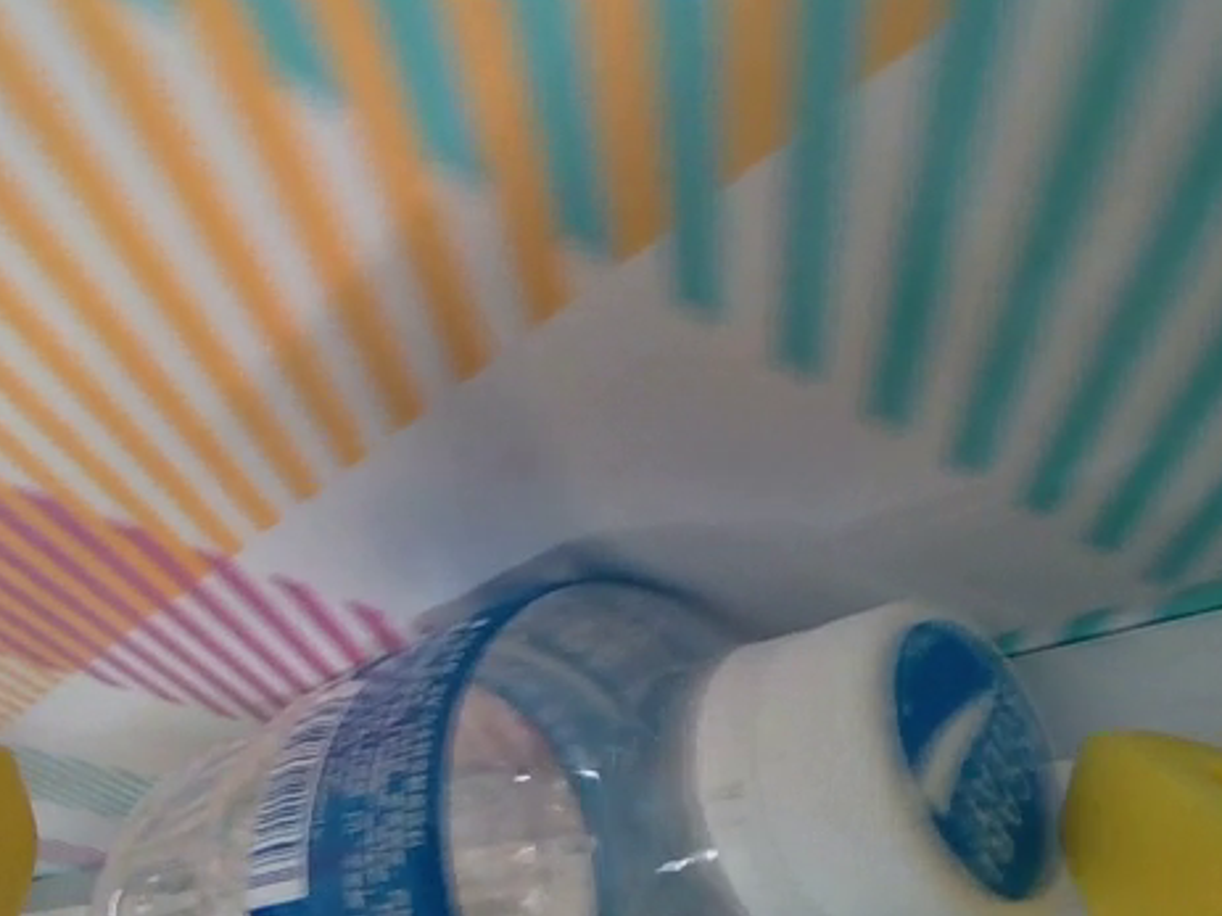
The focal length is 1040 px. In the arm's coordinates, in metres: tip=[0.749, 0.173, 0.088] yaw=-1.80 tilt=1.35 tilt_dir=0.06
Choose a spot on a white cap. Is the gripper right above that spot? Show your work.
White cap: pixel (869, 753)
Spot straight below the gripper: (670, 832)
Offset right in the picture ≈ 0.024 m
Offset up in the picture ≈ 0.000 m
Picture right, in the arm's axes = (cos(yaw), sin(yaw)) = (cos(-1.80), sin(-1.80)) = (-0.227, -0.974)
Picture up, in the arm's axes = (-sin(yaw), cos(yaw)) = (0.974, -0.227)
Move = offset right × picture right + offset up × picture up = 0.024 × (-0.227, -0.974) + 0.000 × (0.974, -0.227) = (-0.005, -0.023) m
New position = tip + move = (0.749, 0.173) + (-0.005, -0.023) = (0.744, 0.150) m
Length of the move = √((-0.005)² + (-0.023)²) = 0.024 m
Lined up (within 0.02 m)? 0.024 ≥ 0.02, so no
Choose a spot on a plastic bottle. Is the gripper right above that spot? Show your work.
Plastic bottle: pixel (587, 809)
Spot straight below the gripper: (670, 832)
Offset right in the picture ≈ -0.010 m
Offset up in the picture ≈ 0.006 m
Picture right, in the arm's axes = (cos(yaw), sin(yaw)) = (cos(-1.80), sin(-1.80)) = (-0.227, -0.974)
Picture up, in the arm's axes = (-sin(yaw), cos(yaw)) = (0.974, -0.227)
Move = offset right × picture right + offset up × picture up = -0.010 × (-0.227, -0.974) + 0.006 × (0.974, -0.227) = (0.008, 0.008) m
New position = tip + move = (0.749, 0.173) + (0.008, 0.008) = (0.757, 0.181) m
Length of the move = √(0.008² + 0.008²) = 0.011 m
Lined up (within 0.02 m)? 0.011 < 0.02, so yes
